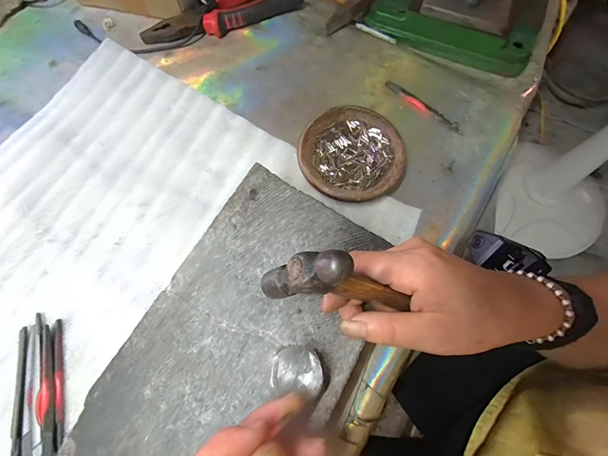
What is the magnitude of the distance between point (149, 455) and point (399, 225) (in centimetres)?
27.5

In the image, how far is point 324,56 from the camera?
40.4cm

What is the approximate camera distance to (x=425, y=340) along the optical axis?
19.0cm

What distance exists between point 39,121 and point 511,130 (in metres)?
0.535

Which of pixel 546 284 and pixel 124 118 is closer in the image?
pixel 546 284

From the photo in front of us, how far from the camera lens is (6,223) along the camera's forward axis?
1.013 feet

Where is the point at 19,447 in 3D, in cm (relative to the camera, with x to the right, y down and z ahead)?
(-22.4, 17.3, 24.9)

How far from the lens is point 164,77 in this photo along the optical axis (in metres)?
0.382

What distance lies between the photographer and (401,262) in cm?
18.7

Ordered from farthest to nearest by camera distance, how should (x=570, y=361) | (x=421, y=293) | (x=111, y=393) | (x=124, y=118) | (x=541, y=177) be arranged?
(x=541, y=177), (x=124, y=118), (x=570, y=361), (x=111, y=393), (x=421, y=293)

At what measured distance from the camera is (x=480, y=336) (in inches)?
7.33

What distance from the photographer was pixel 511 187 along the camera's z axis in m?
0.884

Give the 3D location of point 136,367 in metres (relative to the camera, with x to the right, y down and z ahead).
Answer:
(-0.118, 0.098, 0.222)

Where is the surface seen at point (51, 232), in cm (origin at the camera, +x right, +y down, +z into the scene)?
(-24.9, 0.5, 31.2)

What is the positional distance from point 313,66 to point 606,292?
37.7 cm

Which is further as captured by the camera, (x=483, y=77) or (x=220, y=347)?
(x=483, y=77)

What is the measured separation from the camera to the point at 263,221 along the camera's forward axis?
0.262 meters

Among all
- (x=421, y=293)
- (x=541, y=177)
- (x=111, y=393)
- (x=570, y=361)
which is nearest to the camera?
(x=421, y=293)

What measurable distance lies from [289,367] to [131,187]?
0.251m

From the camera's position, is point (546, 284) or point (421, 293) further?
point (546, 284)

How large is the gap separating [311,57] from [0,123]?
37.5 centimetres

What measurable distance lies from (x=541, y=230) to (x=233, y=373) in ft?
3.148

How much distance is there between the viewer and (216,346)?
0.228 metres
